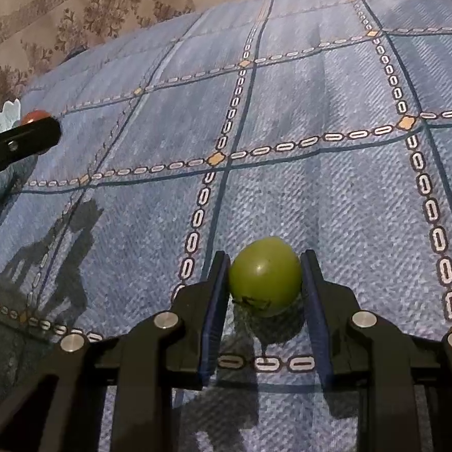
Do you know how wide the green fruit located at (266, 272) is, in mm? 26
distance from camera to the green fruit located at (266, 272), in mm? 103
